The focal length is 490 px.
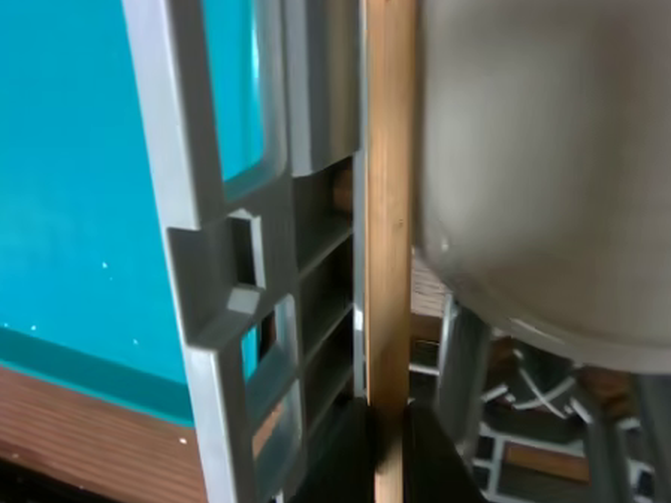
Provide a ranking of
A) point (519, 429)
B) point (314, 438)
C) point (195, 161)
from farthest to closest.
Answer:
point (519, 429) > point (314, 438) > point (195, 161)

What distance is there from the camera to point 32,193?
263 millimetres

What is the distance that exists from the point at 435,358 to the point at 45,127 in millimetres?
211

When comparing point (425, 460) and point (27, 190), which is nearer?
point (425, 460)

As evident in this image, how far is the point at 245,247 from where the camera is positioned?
0.123m

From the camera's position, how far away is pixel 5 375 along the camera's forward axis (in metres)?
0.340

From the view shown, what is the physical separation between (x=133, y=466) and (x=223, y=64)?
266 millimetres

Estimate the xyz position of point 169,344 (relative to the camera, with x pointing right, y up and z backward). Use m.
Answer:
(-0.087, -0.049, -0.269)

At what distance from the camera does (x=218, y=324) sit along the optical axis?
12.1cm

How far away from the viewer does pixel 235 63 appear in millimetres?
192

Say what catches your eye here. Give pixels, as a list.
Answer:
- thin tan wooden chopstick (390, 206)
- grey-white round bowl (631, 160)

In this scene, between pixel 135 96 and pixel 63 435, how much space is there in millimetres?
249

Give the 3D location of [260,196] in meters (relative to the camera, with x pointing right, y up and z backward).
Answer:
(-0.017, 0.013, -0.116)

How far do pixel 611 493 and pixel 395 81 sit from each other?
18.1 cm

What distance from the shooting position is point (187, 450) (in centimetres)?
30.2

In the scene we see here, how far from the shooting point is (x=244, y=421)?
13.1 centimetres

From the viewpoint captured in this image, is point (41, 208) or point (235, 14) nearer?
point (235, 14)

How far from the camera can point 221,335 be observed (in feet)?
0.390
